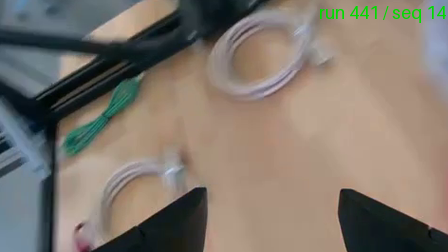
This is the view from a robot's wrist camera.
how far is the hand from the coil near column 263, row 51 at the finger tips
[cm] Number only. 36.2
